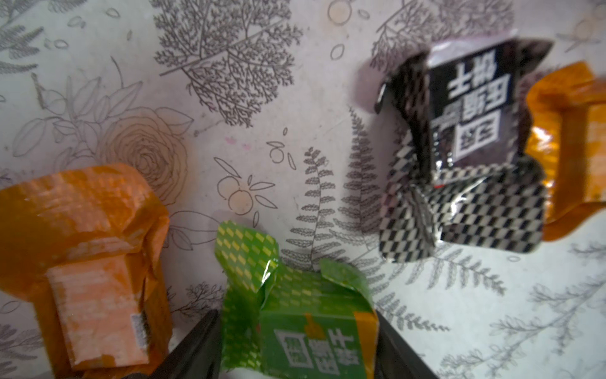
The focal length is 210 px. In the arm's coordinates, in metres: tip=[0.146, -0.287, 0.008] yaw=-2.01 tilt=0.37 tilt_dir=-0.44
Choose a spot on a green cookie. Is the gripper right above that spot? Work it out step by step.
Green cookie: pixel (304, 295)
Going straight down, the gripper lands at: (295, 316)
Error right in the image: about 0.003 m
Error up in the image: about 0.018 m
Image right, in the arm's axes = (cos(yaw), sin(yaw)) = (cos(-2.01), sin(-2.01)) = (-0.425, -0.905)
Image up, in the arm's axes = (-sin(yaw), cos(yaw)) = (0.905, -0.425)
Move = error right * image right + error up * image up = 0.003 * (-0.425, -0.905) + 0.018 * (0.905, -0.425) = (0.015, -0.010) m
New position = tip + move = (0.146, -0.287) + (0.015, -0.010) = (0.161, -0.297) m
Length of the move = sqrt(0.015^2 + (-0.010)^2) = 0.018 m
Lined up (within 0.02 m)? 0.018 < 0.02, so yes
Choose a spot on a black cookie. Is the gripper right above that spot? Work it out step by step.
Black cookie: pixel (466, 147)
Going straight down, the gripper lands at: (295, 316)
Error right in the image: about 0.058 m
Error up in the image: about 0.068 m
Image right, in the arm's axes = (cos(yaw), sin(yaw)) = (cos(-2.01), sin(-2.01)) = (-0.425, -0.905)
Image up, in the arm's axes = (-sin(yaw), cos(yaw)) = (0.905, -0.425)
Move = error right * image right + error up * image up = 0.058 * (-0.425, -0.905) + 0.068 * (0.905, -0.425) = (0.037, -0.081) m
New position = tip + move = (0.146, -0.287) + (0.037, -0.081) = (0.183, -0.368) m
Length of the move = sqrt(0.037^2 + (-0.081)^2) = 0.089 m
Lined up (within 0.02 m)? 0.089 >= 0.02, so no
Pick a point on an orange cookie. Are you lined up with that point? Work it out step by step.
Orange cookie: pixel (81, 262)
Going straight down, the gripper lands at: (295, 316)
Error right in the image: about -0.077 m
Error up in the image: about 0.030 m
Image right, in the arm's axes = (cos(yaw), sin(yaw)) = (cos(-2.01), sin(-2.01)) = (-0.425, -0.905)
Image up, in the arm's axes = (-sin(yaw), cos(yaw)) = (0.905, -0.425)
Move = error right * image right + error up * image up = -0.077 * (-0.425, -0.905) + 0.030 * (0.905, -0.425) = (0.060, 0.057) m
New position = tip + move = (0.146, -0.287) + (0.060, 0.057) = (0.206, -0.230) m
Length of the move = sqrt(0.060^2 + 0.057^2) = 0.083 m
Lined up (within 0.02 m)? 0.083 >= 0.02, so no
